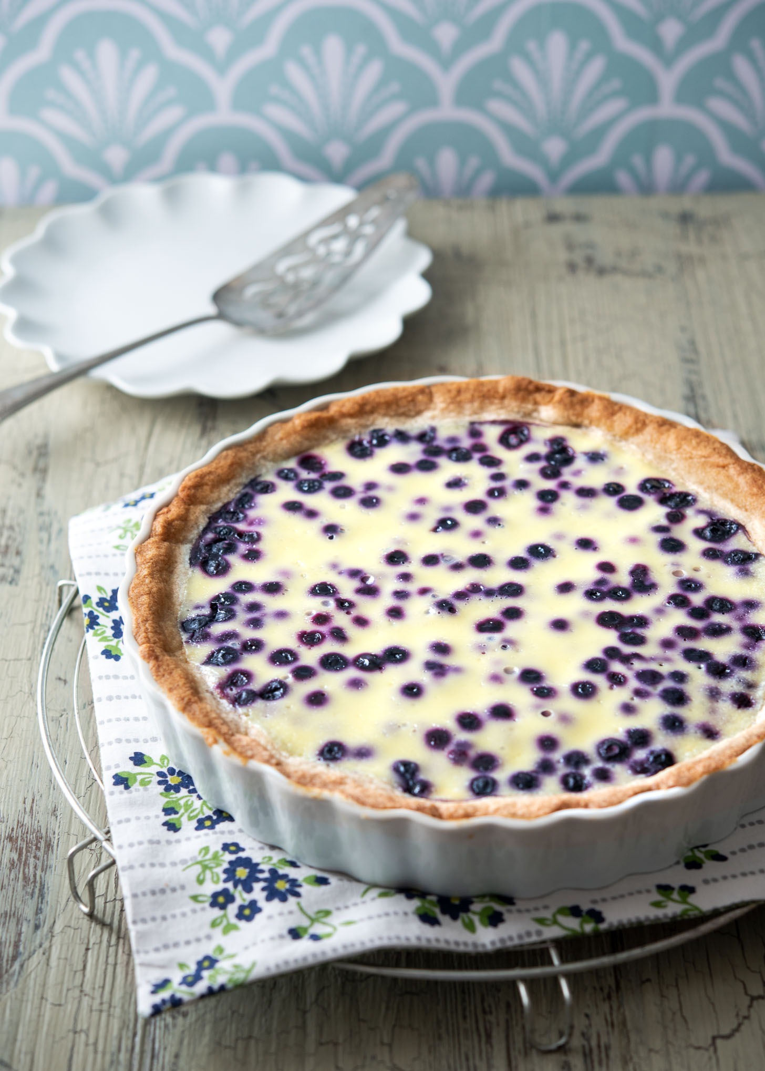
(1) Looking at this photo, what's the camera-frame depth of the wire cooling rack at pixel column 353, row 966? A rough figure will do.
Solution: The wire cooling rack at pixel column 353, row 966 sits about 66 centimeters away.
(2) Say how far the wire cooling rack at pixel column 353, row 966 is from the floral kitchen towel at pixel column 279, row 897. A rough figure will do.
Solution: Just about 4 centimeters.
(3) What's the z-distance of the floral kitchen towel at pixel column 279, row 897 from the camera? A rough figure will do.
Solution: 69 centimeters, roughly.
